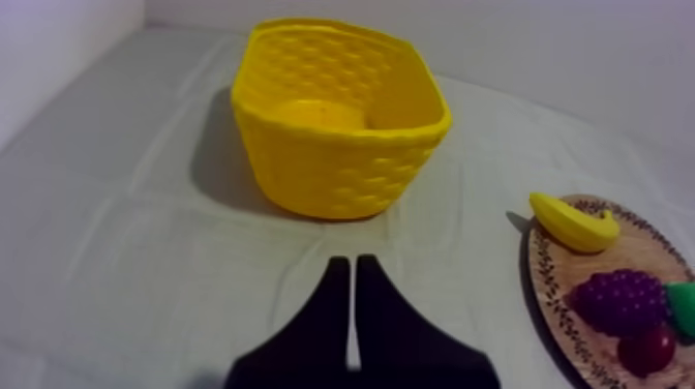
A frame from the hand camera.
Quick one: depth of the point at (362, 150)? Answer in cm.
30.0
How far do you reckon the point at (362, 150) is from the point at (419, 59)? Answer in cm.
18.5
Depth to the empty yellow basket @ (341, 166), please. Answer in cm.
31.1
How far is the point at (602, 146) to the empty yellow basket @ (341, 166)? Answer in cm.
60.4
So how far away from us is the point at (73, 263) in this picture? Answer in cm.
28.7
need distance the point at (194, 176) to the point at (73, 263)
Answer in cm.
15.7
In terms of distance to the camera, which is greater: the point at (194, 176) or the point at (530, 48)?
point at (530, 48)
